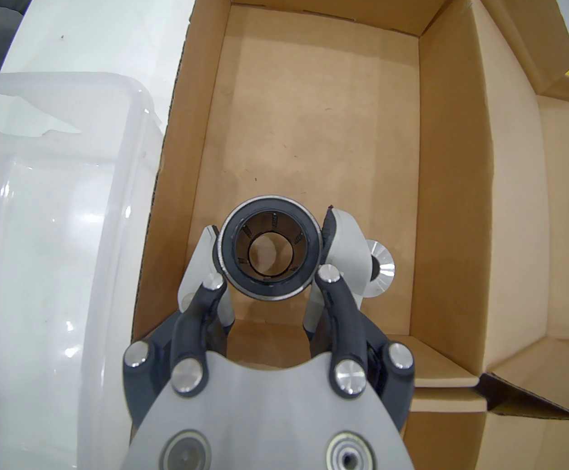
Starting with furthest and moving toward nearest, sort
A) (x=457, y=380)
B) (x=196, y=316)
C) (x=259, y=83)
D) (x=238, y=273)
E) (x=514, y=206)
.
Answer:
(x=259, y=83)
(x=514, y=206)
(x=457, y=380)
(x=238, y=273)
(x=196, y=316)

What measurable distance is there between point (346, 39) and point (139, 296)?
0.287 m

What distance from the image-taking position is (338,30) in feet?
0.670

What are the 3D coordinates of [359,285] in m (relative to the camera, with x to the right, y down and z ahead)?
(0.034, 0.023, 0.100)

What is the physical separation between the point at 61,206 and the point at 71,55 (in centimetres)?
16.0

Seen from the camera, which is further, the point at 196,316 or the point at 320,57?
the point at 320,57

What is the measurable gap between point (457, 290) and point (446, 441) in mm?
114

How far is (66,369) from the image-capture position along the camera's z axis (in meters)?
0.171

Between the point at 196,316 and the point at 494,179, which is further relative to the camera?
the point at 494,179

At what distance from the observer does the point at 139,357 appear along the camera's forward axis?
0.218ft

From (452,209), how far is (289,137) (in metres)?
0.148

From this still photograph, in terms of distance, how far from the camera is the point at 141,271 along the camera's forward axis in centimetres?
11.3

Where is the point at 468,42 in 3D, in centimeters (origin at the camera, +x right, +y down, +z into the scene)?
(15.0, -15.5, 15.4)

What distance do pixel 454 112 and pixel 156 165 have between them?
22.8cm

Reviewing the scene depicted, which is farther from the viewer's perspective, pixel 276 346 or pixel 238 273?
pixel 276 346

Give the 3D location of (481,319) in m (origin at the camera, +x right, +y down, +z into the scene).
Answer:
(0.127, 0.055, 0.136)

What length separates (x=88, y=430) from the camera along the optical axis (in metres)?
0.084

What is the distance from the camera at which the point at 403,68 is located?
0.682 feet

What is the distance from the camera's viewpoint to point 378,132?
20.2 cm

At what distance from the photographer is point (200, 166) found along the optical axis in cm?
18.5

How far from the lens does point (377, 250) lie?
5.70 inches

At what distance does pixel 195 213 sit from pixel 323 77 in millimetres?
178

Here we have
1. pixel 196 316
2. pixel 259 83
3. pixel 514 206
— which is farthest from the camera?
pixel 259 83
